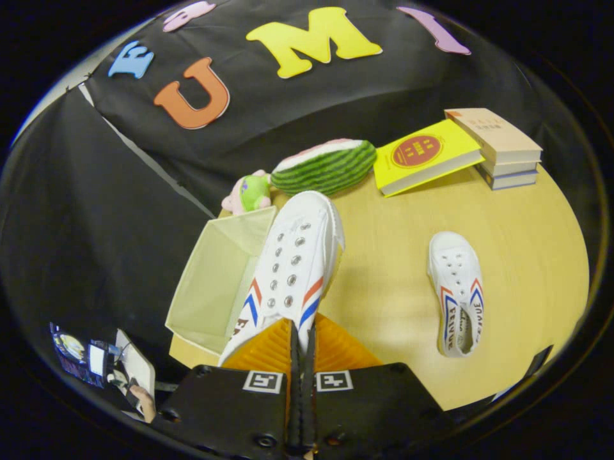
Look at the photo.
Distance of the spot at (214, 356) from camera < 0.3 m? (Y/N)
N
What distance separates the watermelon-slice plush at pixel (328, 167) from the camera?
0.458 m
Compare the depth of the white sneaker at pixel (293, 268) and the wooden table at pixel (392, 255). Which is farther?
the wooden table
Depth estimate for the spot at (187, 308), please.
0.333 m
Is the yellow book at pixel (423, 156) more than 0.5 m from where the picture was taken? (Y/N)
N
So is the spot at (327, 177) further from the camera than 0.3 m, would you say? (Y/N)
Y
